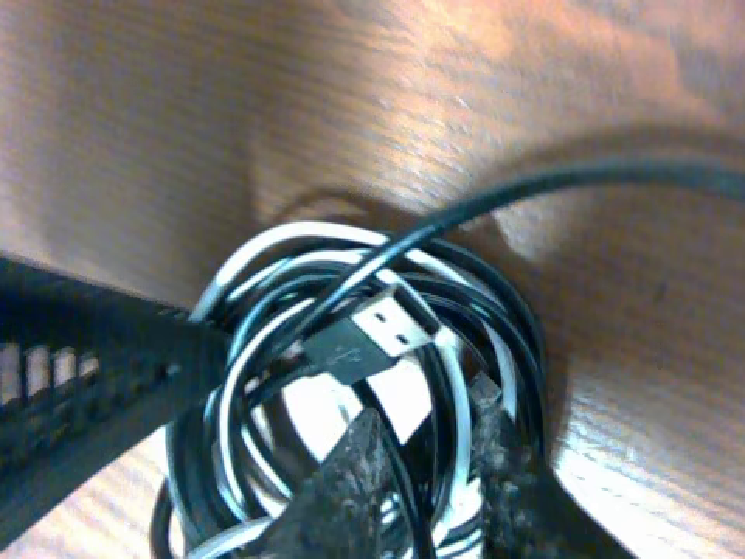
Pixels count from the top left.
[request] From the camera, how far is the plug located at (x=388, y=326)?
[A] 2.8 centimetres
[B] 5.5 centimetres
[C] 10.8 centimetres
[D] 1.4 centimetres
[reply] C
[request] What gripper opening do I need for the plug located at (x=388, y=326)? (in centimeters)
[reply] 1.5 centimetres
